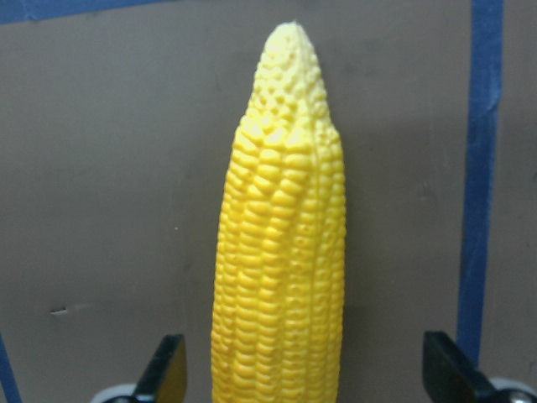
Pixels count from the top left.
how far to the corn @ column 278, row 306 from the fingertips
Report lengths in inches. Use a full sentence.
The gap between the jaw tips and the corn @ column 278, row 306 is about 1.7in.

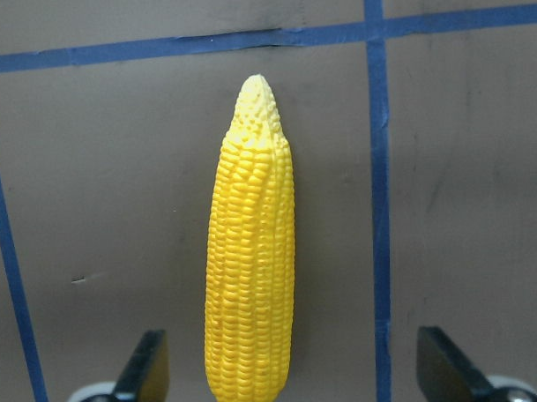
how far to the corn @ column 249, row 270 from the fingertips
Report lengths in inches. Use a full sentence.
The gap between the jaw tips and the corn @ column 249, row 270 is about 2.1in.

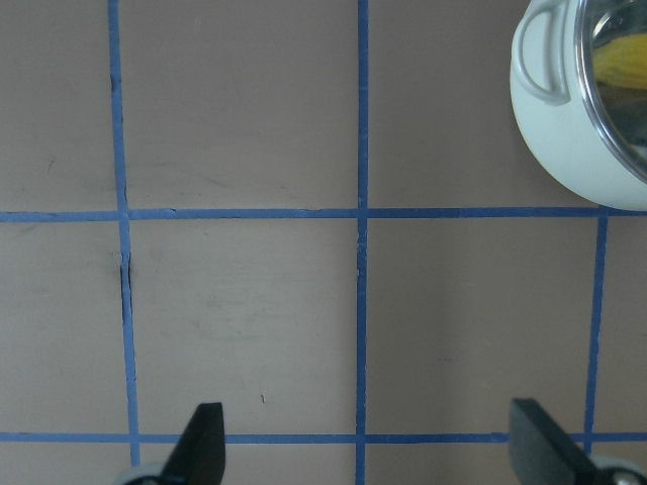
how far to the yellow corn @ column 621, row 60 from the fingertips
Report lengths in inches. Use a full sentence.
The gap between the jaw tips and the yellow corn @ column 621, row 60 is about 14.2in.

